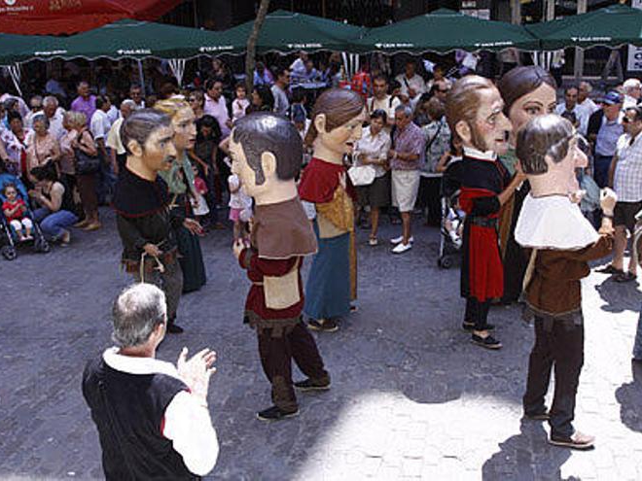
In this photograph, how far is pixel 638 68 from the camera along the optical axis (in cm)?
1685

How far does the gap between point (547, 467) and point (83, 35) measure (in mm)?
12227

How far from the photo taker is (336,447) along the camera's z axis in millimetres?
4452

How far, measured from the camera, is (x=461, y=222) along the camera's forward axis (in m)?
6.91

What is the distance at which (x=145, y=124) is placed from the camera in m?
5.45

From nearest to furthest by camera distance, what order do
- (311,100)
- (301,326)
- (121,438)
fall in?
(121,438) → (301,326) → (311,100)

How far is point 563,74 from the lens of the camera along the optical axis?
18.9 metres

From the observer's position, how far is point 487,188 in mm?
5315

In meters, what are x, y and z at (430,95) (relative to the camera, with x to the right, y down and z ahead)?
(1.45, -1.92, 9.19)

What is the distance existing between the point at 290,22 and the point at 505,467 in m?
10.4

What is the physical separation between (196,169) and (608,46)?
7.14 meters

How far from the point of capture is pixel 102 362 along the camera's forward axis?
9.13 feet

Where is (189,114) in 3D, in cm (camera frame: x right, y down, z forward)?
(-120, -115, 637)

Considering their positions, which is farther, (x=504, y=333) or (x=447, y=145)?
(x=447, y=145)

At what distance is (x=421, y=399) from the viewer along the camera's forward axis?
16.3 ft

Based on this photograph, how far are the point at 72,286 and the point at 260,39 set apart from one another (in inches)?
261

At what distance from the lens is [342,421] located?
4736 millimetres

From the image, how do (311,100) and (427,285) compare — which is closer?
(427,285)

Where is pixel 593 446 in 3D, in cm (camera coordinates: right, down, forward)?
(169, 127, 427)

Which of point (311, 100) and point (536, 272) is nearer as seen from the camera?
point (536, 272)

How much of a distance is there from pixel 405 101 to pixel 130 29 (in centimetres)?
634

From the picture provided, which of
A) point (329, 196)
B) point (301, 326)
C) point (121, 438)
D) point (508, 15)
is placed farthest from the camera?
point (508, 15)

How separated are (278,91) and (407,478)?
886 centimetres
